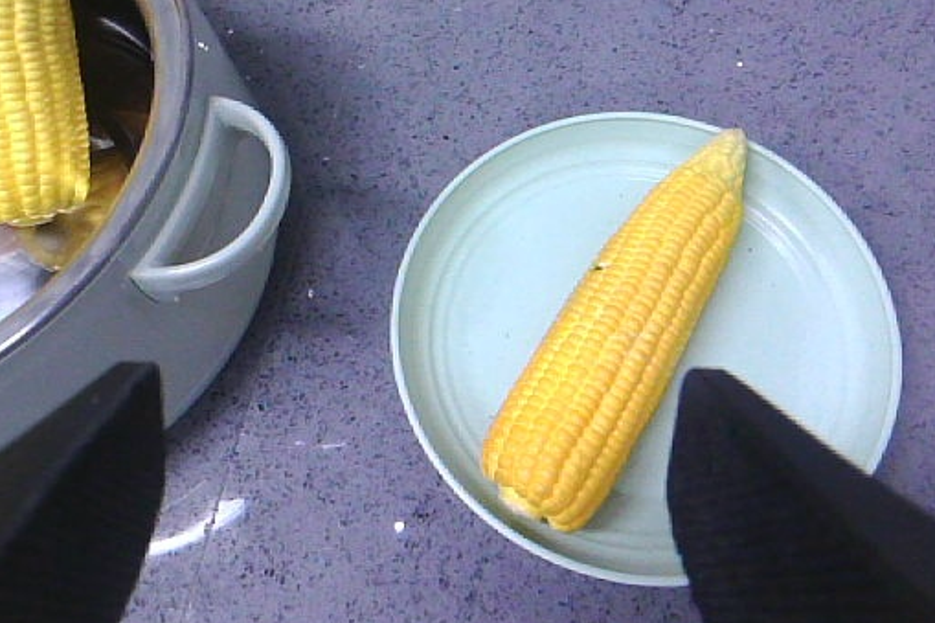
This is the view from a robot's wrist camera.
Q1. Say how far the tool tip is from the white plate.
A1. 11.6 inches

